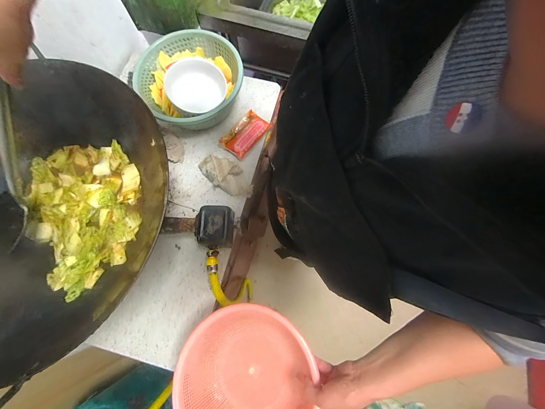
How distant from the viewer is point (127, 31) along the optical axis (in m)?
0.72

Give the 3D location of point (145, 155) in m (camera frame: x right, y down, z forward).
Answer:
(-0.244, -0.095, 0.446)

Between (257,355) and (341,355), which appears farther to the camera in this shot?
(341,355)

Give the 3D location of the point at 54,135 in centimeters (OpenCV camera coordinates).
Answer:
(-44.0, -13.9, 46.9)

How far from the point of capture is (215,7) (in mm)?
713

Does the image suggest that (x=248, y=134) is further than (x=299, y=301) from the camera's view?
No

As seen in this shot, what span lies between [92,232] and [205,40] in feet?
1.83

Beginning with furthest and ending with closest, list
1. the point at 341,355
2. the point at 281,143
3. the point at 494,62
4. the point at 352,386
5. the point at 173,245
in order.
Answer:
the point at 341,355
the point at 173,245
the point at 352,386
the point at 281,143
the point at 494,62

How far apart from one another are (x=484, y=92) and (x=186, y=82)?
64.2 centimetres

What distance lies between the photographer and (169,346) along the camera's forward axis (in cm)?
53.3

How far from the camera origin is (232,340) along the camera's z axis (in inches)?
18.71

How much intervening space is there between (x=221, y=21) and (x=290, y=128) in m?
0.68

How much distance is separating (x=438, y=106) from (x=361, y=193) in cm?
8.2

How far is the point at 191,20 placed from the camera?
0.71 m

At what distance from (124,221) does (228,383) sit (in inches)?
14.78

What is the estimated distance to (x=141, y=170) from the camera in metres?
0.47

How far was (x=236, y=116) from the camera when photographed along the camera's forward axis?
679mm

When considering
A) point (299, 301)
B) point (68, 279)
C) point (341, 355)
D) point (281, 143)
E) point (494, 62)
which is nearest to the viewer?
point (494, 62)

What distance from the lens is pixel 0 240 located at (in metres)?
0.45

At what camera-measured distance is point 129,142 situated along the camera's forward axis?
44.9 cm

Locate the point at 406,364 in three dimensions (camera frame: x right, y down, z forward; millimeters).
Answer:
(185, 221, 320)

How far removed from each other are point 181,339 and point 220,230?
264 millimetres

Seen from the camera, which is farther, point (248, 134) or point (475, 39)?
point (248, 134)
